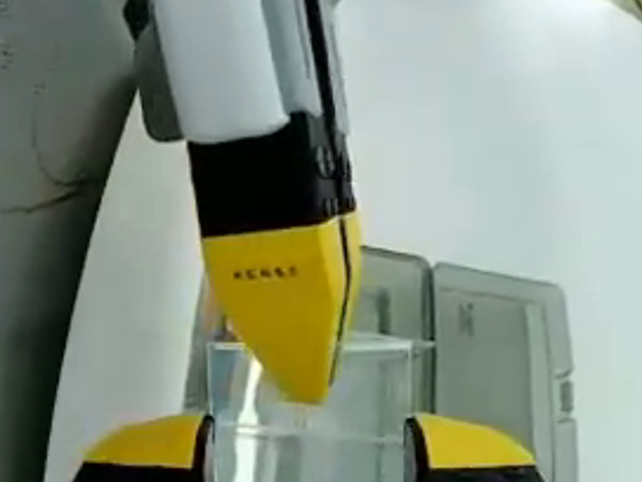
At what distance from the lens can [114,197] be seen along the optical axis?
29.1 centimetres

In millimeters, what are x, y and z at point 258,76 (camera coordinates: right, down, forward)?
(-11, -29, 83)

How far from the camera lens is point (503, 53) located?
0.513 metres

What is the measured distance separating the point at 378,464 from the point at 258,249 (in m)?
0.229

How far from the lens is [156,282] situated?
0.281m

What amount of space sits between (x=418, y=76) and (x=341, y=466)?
1.104 ft

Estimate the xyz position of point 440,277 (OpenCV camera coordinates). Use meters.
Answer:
(0.074, 0.023, 0.303)

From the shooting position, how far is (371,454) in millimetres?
280

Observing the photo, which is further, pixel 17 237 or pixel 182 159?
pixel 182 159

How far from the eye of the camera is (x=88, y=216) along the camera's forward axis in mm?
311

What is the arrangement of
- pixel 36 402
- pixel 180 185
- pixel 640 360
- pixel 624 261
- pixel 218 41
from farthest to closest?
pixel 624 261 → pixel 640 360 → pixel 180 185 → pixel 36 402 → pixel 218 41

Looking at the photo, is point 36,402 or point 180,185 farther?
point 180,185

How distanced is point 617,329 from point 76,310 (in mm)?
438

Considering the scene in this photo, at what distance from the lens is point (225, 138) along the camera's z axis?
0.293 feet

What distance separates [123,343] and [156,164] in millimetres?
120

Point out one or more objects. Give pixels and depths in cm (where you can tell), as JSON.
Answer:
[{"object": "transparent compartmented plastic organiser box", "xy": [501, 367]}, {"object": "clear plastic divider panel", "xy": [310, 450]}, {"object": "white table", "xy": [536, 142], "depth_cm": 46.1}]

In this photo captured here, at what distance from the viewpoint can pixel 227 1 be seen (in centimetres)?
7.8

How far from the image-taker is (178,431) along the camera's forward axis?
0.094m
